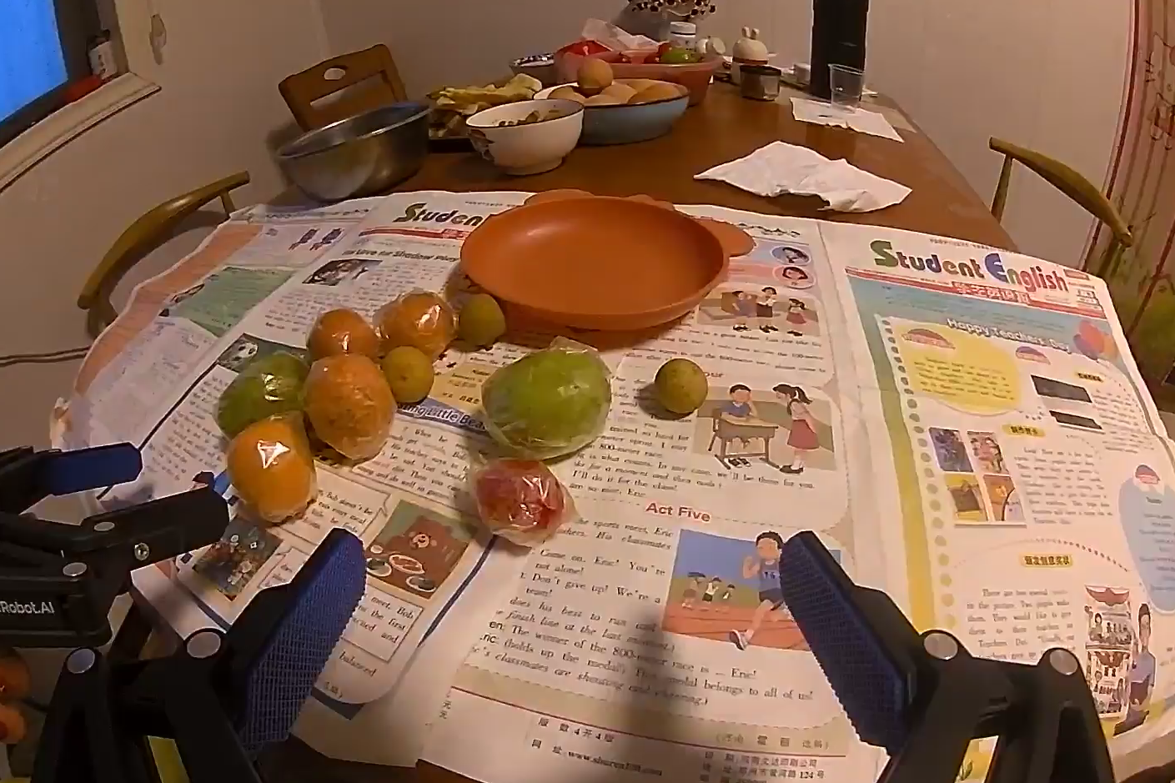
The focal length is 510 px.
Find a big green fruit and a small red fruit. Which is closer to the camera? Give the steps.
Big green fruit: pixel (548, 402), depth ≈ 18.6 cm
Small red fruit: pixel (521, 498), depth ≈ 16.6 cm
Depths: 16.6 < 18.6
Closer to the camera: small red fruit
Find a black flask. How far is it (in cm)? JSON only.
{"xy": [838, 21], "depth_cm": 60.6}
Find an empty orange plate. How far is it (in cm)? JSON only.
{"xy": [592, 260], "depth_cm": 31.0}
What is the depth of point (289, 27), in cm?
98.6
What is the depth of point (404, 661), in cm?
14.5
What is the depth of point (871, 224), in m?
0.348
